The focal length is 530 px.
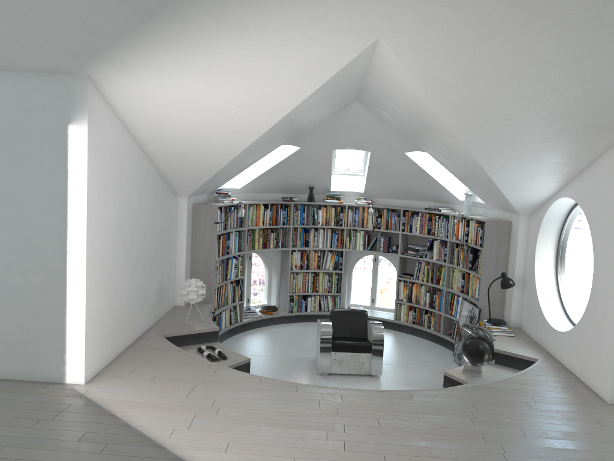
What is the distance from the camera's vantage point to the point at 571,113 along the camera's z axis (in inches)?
173

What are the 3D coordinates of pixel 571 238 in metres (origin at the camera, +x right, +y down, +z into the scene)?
(13.87, 1.26, 27.84)

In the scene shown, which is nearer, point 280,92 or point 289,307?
point 280,92

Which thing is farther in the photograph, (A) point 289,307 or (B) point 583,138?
(A) point 289,307

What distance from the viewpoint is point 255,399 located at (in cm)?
445

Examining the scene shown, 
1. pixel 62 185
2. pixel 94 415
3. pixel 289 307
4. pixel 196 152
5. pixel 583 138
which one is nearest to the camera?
pixel 94 415

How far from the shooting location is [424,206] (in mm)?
8824

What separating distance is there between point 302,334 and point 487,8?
6135 millimetres

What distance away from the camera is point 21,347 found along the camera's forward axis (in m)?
4.57

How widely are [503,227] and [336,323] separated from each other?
2592mm

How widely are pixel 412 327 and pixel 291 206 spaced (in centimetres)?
279

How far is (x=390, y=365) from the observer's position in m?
7.27

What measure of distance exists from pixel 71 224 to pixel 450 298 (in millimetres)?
5678

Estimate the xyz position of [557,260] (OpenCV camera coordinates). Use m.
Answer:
(3.10, 0.57, 6.56)

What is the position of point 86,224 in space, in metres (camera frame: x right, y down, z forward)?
(-1.85, 0.09, 4.45)

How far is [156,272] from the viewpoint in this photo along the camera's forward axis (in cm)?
632

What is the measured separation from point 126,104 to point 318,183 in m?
4.58

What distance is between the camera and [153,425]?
394cm

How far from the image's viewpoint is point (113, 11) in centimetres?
356

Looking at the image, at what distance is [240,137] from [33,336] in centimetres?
256

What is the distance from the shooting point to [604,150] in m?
4.99

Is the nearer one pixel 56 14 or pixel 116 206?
pixel 56 14

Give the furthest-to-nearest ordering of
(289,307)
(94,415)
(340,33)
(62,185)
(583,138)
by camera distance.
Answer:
(289,307)
(583,138)
(62,185)
(94,415)
(340,33)
